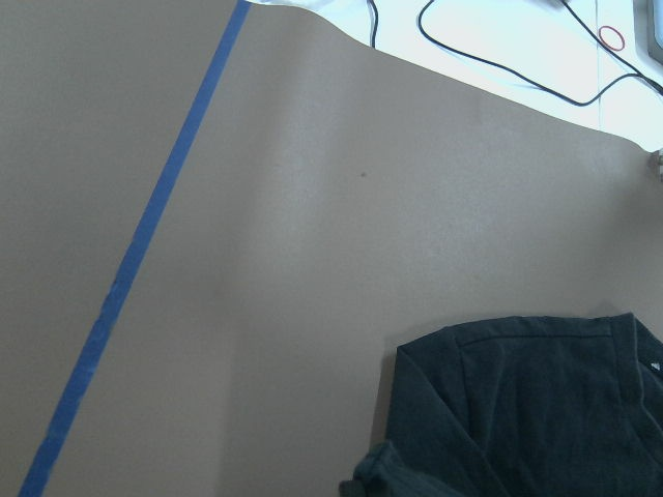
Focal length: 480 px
(1) What distance separates pixel 52,222 from the camera? Measure in mm. Spell it out.
Solution: two hundred seventy-four millimetres
(2) Pixel 649,421 — depth? Measure in mm. Spell it out.
Solution: three hundred twenty millimetres
(3) Which is at less depth: pixel 182,181 or pixel 498,68?
Solution: pixel 182,181
(4) If you measured from the camera, would pixel 572,27 or pixel 58,243 be closer?
Solution: pixel 58,243
(5) Using depth, how far is pixel 52,222 from pixel 182,181? Measure in mm. Spell it out.
Solution: seventy-seven millimetres
(6) How far is pixel 498,68 from pixel 649,421? Measure in mm. Spell it out.
Solution: four hundred twelve millimetres
(7) How far away from the viewer does pixel 535,245 sit? Measure in mm. Spell it out.
Solution: three hundred fifty-two millimetres
